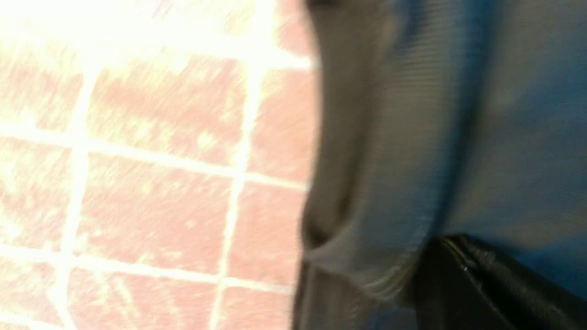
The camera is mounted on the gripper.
Is the spot at column 323, row 46 more distant from the camera than 5.1 cm? True or false?

True

Please compute the straight-line distance between the spot at column 540, row 205 and the spot at column 286, row 282. Round it.

8 cm

Is the spot at column 286, row 282 more distant from the camera than 7.5 cm? True or false?

True

